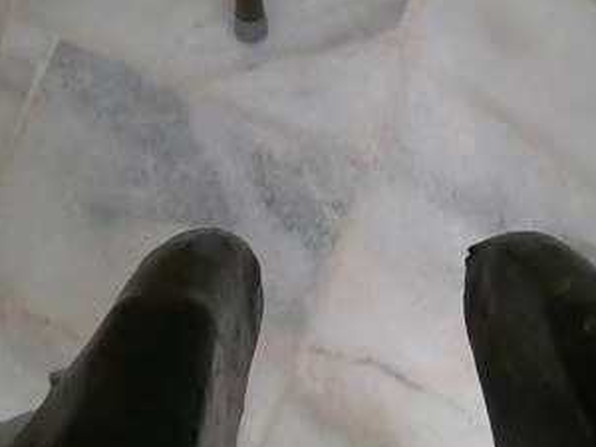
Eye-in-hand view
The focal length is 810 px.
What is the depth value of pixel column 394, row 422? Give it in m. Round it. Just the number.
0.65

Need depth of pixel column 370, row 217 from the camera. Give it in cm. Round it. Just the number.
65

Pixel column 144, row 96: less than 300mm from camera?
no

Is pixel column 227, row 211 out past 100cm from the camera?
no

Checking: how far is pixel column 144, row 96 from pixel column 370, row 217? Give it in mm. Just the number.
207

